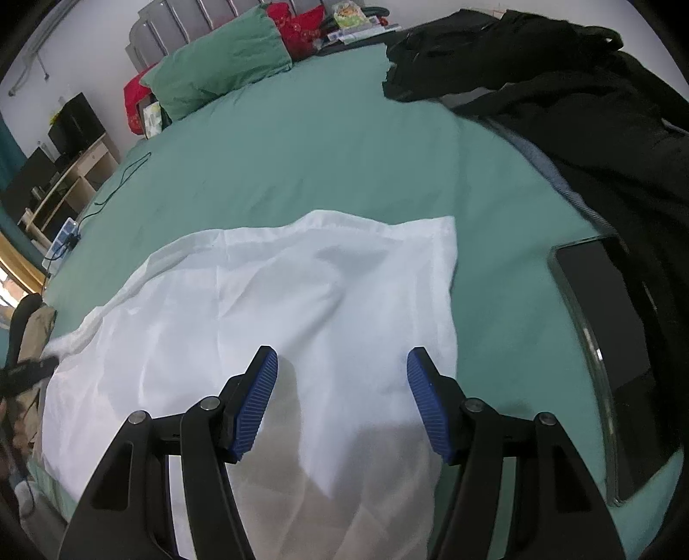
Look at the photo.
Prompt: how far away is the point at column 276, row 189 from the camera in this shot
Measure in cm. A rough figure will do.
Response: 24 cm

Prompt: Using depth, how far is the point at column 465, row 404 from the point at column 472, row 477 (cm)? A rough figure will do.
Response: 3 cm

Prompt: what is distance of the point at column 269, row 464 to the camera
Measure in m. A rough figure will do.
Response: 0.11 m

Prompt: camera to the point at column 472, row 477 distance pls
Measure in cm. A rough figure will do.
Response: 4 cm

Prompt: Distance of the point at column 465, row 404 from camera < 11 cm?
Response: Yes

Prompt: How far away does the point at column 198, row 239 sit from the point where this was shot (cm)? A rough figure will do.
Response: 21 cm

